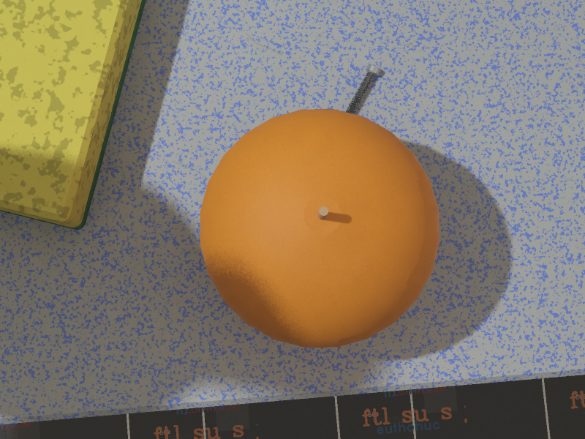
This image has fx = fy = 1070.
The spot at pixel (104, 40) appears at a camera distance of 347 mm.
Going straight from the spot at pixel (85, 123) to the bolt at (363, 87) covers 96 mm.
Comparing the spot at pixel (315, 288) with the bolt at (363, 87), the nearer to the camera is the spot at pixel (315, 288).
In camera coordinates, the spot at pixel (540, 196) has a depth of 371 mm.
